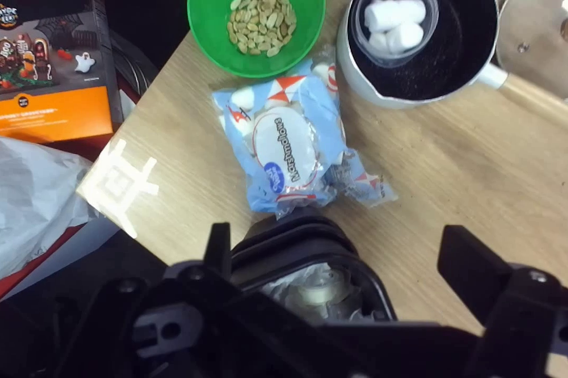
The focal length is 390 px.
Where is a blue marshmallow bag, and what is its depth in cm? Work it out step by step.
Pixel: (281, 117)
Edge pixels: (273, 79), (324, 204)
Span in the image = √((324 - 273)² + (204 - 79)²) = 135 px
True span ≈ 16.1 cm
Depth = focal length × true span / span in the image = 390 × 16.1 / 135 = 46.5 cm
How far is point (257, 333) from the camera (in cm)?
8.4
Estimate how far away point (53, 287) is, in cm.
141.6
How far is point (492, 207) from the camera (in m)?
0.52
